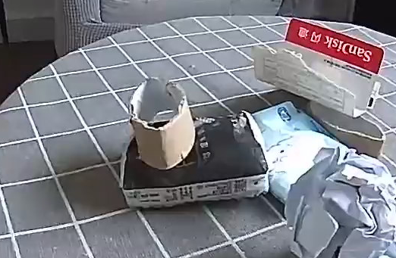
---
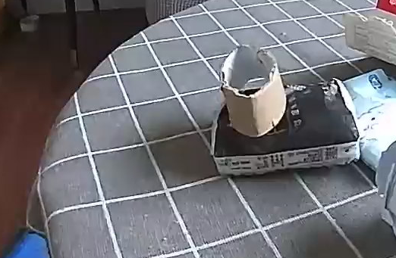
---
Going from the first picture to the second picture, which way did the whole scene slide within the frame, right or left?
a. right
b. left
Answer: a.
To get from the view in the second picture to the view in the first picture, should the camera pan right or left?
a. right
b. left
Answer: a.
